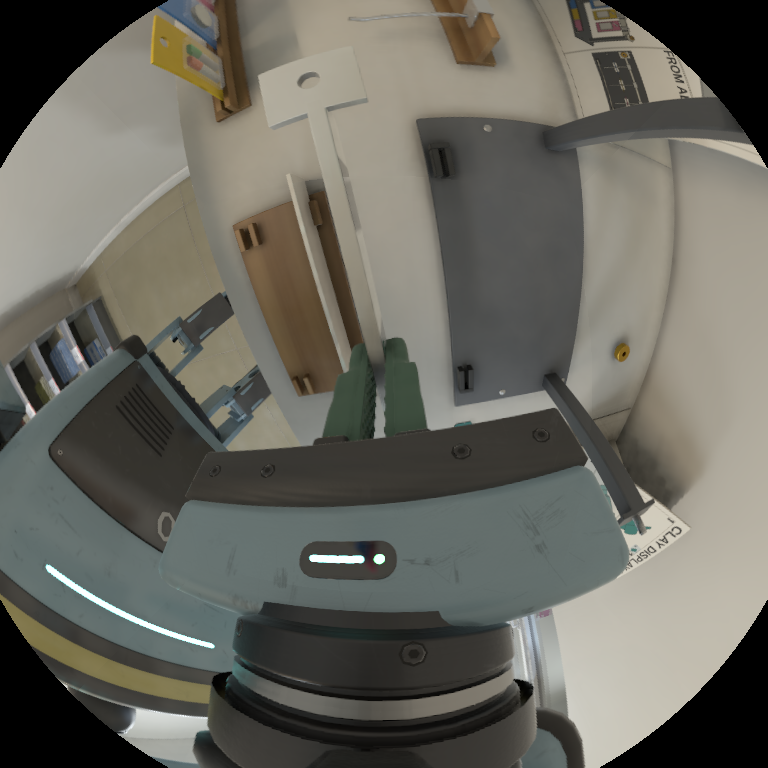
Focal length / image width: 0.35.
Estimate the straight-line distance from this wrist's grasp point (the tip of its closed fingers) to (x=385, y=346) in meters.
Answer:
0.011

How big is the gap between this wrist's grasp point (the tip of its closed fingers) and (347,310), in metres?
0.130

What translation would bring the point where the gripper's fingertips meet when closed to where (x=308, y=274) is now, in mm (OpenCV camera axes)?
(-73, -91, 87)

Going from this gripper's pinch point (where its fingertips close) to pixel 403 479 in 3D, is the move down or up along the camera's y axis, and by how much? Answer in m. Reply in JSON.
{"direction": "down", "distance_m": 0.037}

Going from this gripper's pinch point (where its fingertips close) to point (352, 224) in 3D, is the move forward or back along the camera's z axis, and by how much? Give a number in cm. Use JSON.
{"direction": "back", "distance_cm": 5.8}

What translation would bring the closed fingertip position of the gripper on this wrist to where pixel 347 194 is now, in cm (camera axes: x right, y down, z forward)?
(-1.3, -6.0, -6.4)

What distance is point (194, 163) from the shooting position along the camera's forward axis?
157mm

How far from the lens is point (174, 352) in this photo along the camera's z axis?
1230mm

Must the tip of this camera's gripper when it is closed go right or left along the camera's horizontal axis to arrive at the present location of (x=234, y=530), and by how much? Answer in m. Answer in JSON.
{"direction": "left", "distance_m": 0.034}

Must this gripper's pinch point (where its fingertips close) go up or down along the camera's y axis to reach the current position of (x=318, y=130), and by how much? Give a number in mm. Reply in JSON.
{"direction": "up", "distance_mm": 84}

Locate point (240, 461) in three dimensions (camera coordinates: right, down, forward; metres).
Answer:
(-0.043, 0.023, 0.069)

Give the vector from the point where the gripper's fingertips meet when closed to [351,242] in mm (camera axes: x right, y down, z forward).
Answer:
(-12, -42, -54)

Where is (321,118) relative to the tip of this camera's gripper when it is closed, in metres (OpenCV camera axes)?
(-0.023, -0.089, -0.087)

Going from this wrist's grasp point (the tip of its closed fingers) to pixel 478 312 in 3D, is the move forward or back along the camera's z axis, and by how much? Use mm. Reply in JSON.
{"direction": "forward", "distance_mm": 108}

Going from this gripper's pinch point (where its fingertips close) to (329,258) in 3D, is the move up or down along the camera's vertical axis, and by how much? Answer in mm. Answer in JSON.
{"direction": "up", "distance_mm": 103}

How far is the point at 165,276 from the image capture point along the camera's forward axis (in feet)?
3.171

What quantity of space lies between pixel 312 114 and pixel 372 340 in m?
0.109

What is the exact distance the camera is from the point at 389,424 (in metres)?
0.090
